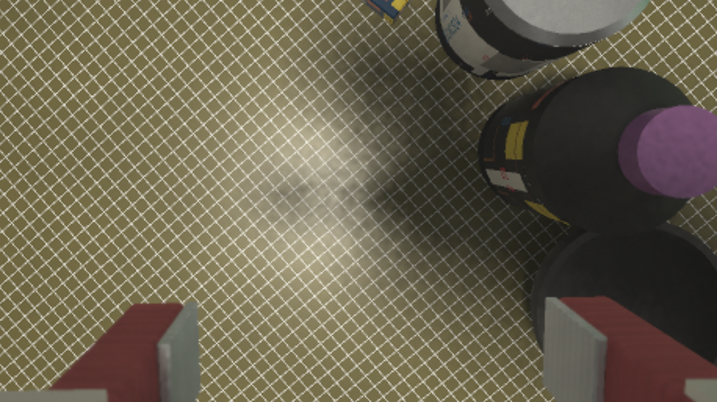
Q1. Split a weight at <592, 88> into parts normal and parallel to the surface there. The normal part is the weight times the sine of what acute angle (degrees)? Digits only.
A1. 37

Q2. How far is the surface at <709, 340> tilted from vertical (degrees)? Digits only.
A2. 6

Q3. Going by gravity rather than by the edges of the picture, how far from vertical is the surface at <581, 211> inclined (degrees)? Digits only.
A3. 36

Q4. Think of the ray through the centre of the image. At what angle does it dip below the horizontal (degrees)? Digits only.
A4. 85

